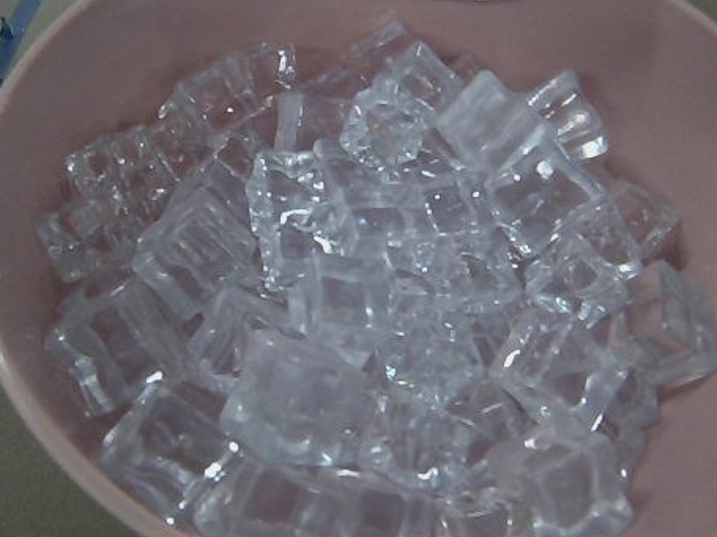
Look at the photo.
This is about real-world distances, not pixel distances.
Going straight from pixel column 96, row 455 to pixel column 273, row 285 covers 7.2cm.
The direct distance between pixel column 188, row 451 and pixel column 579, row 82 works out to 16.7cm.
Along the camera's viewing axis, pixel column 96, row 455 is 13.8cm out.
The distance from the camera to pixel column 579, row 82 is 23.9cm.
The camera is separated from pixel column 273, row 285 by 19.8cm.
